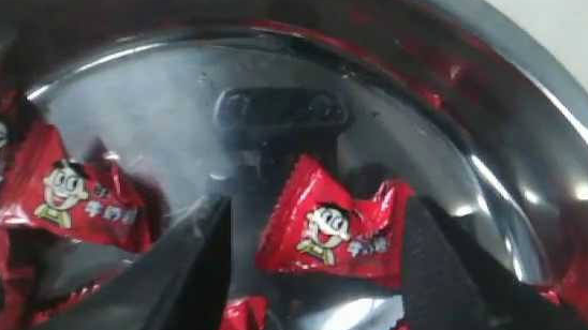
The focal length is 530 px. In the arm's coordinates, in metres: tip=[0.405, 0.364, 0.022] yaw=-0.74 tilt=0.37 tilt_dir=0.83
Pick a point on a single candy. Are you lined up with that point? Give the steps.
Single candy: pixel (328, 227)
Where the gripper would land: (318, 211)
Error right in the image ≈ 0.003 m
Error up in the image ≈ -0.004 m
Image right, in the arm's axes = (cos(yaw), sin(yaw)) = (cos(-0.74), sin(-0.74)) = (0.738, -0.674)
Image up, in the arm's axes = (-sin(yaw), cos(yaw)) = (0.674, 0.738)
Move = error right × image right + error up × image up = 0.003 × (0.738, -0.674) + (-0.004) × (0.674, 0.738) = (0.000, -0.005) m
New position = tip + move = (0.405, 0.364) + (0.000, -0.005) = (0.405, 0.359) m
Distance to move = √(0.000² + (-0.005)²) = 0.005 m
Lined up (within 0.02 m)? 0.005 < 0.02, so yes
